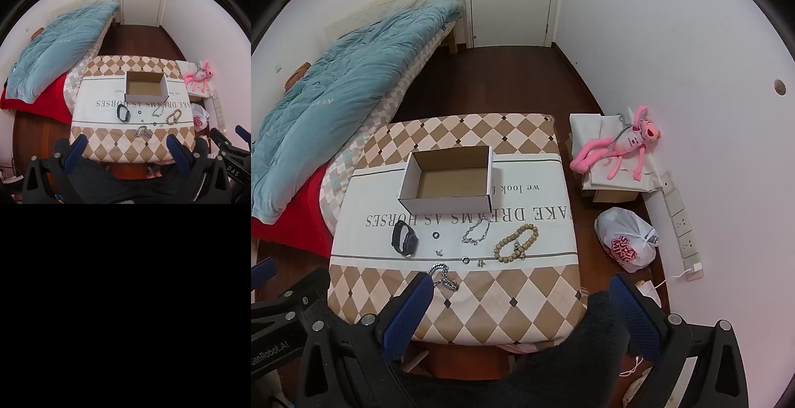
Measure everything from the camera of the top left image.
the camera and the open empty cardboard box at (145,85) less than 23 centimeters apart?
nope
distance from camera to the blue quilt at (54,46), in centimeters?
35.0 centimeters or so.
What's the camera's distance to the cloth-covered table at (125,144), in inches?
It's about 14.0 inches away.
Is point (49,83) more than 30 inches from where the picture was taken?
nope
